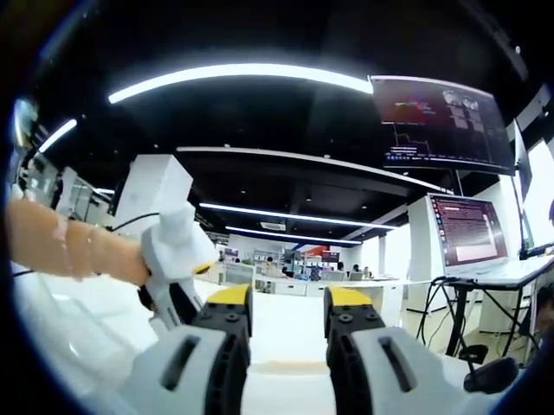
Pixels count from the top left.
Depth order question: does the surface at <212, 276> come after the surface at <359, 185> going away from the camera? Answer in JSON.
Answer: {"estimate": false}
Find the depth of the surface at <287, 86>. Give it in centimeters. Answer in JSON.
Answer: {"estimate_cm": 191}
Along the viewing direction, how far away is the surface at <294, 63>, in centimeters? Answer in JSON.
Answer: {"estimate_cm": 153}
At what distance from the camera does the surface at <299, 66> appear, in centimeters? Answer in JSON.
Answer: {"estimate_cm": 140}
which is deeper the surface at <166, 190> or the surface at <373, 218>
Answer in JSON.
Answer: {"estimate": "surface at <373, 218>"}
